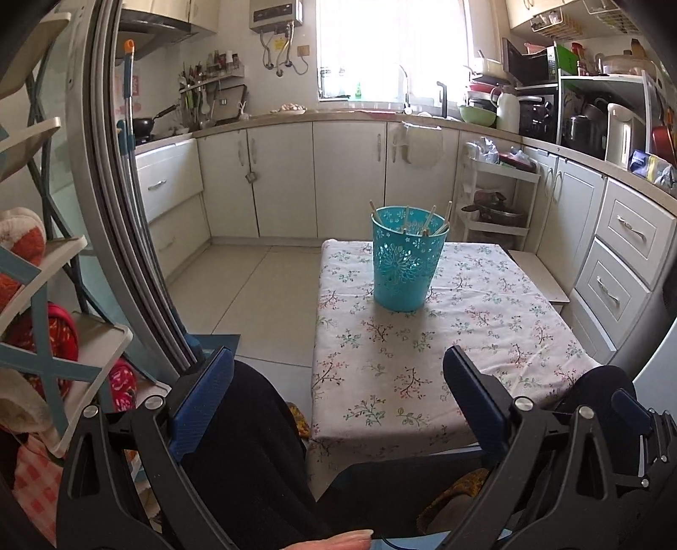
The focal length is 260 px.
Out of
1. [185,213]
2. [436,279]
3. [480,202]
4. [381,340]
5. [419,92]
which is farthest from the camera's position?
[419,92]

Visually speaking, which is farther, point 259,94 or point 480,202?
point 259,94

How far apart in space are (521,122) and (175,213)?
202.0 centimetres

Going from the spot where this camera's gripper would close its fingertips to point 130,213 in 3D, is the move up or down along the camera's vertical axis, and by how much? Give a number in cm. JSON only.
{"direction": "up", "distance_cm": 14.2}

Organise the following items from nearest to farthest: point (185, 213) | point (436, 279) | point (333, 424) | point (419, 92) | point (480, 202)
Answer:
1. point (333, 424)
2. point (436, 279)
3. point (480, 202)
4. point (185, 213)
5. point (419, 92)

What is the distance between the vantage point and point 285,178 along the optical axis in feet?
4.310

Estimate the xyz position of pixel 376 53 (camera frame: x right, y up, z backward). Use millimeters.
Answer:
(274, 1544, -1309)

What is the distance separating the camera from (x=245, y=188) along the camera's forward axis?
1.363 m

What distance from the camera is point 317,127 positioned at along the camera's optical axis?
114.5 cm

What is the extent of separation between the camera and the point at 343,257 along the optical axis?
60.8 centimetres

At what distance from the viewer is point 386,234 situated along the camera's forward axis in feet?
1.257

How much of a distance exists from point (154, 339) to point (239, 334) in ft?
1.902

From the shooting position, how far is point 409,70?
135.2 centimetres

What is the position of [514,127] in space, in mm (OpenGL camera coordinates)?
(954, 789, -990)

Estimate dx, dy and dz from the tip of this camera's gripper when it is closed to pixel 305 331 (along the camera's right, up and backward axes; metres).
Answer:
(-0.122, -0.187, -0.864)

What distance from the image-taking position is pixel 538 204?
917mm

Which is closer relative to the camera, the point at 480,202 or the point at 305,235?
the point at 480,202

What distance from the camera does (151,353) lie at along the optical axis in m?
0.441

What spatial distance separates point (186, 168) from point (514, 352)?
1571mm

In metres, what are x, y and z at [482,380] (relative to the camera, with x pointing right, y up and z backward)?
(0.054, -0.039, -0.080)

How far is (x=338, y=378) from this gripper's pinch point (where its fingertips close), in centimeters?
23.2

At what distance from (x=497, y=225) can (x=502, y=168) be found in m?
0.268

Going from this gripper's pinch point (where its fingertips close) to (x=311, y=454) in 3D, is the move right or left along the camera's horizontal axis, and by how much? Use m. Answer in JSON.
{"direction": "left", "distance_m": 0.031}

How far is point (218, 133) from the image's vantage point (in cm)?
118.6

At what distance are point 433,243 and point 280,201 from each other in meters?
1.180

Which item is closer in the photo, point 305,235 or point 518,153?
point 518,153

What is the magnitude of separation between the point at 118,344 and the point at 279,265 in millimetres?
1136
